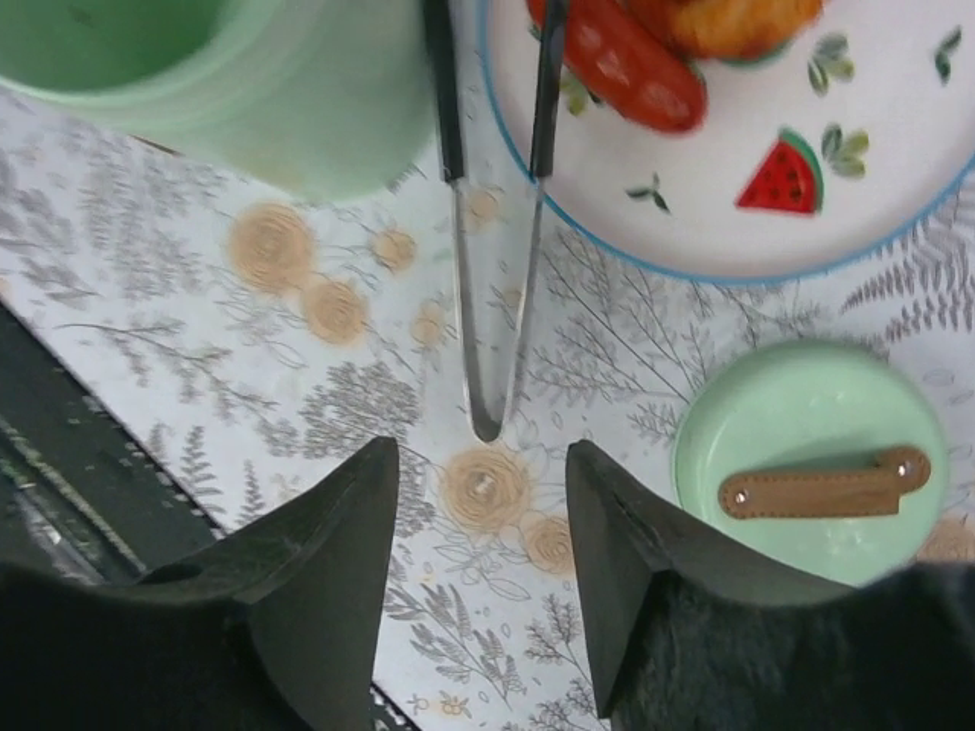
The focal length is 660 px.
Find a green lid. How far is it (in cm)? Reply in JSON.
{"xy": [808, 407], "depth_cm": 26.3}
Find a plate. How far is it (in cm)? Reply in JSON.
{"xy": [861, 113], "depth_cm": 26.1}
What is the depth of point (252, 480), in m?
0.314
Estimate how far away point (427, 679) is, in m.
0.319
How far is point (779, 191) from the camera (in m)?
0.267
